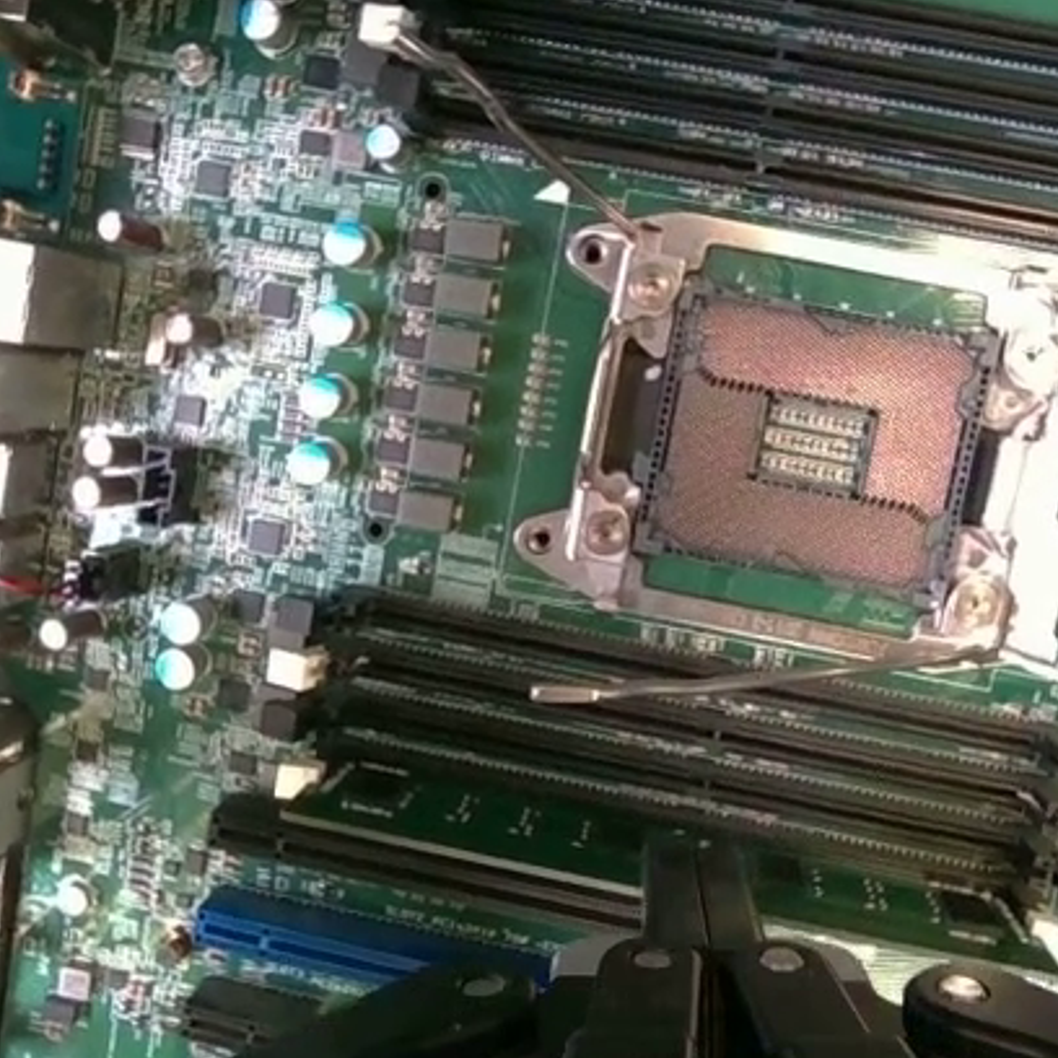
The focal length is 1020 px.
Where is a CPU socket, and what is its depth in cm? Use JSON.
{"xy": [885, 457], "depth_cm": 19.2}
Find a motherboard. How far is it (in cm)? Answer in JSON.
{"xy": [937, 322], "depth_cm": 19.0}
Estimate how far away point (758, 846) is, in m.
0.199
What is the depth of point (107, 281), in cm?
19.6
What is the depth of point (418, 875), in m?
0.198
